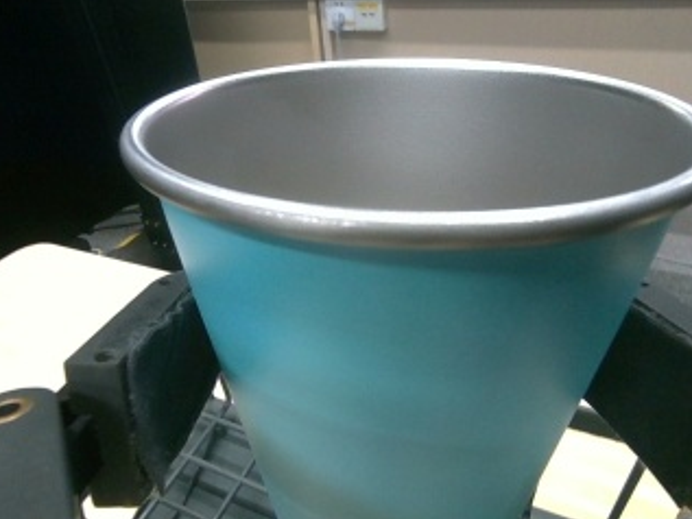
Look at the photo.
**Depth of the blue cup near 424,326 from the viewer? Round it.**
From where the picture was taken, the blue cup near 424,326 is about 5 centimetres away.

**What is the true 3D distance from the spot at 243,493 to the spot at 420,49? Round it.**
A straight line from the spot at 243,493 to the spot at 420,49 would be 133 centimetres long.

